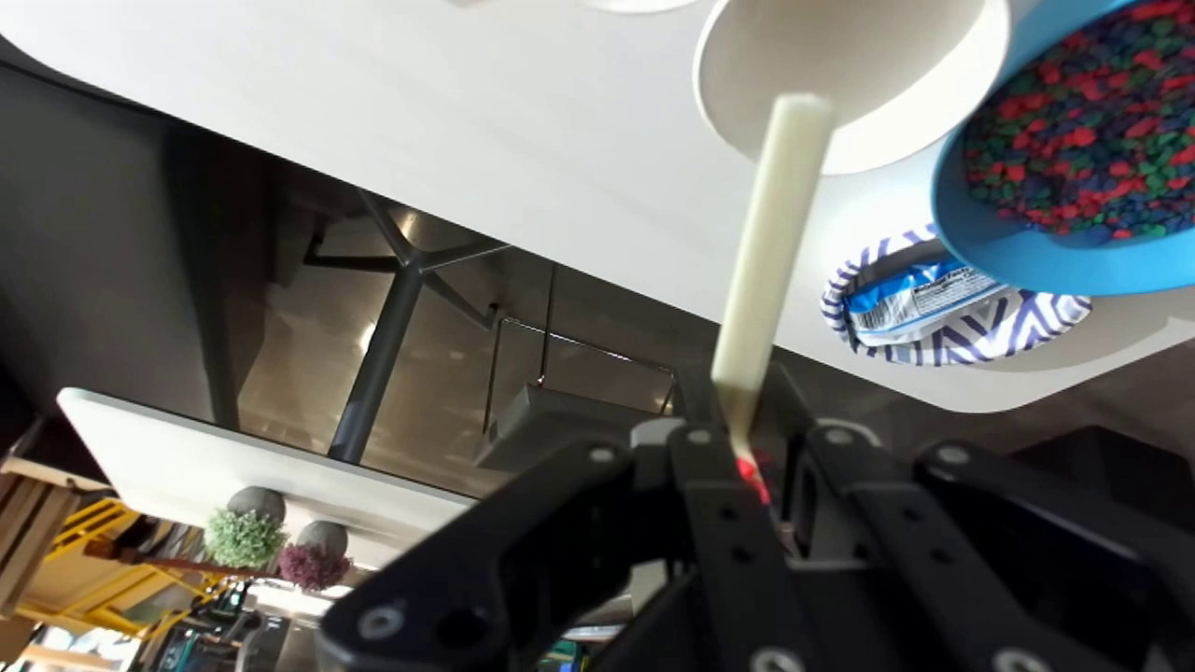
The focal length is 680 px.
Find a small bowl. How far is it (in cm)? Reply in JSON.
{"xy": [898, 57], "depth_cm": 24.1}
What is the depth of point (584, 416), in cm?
141.5
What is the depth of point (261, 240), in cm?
169.3
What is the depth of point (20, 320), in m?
1.338
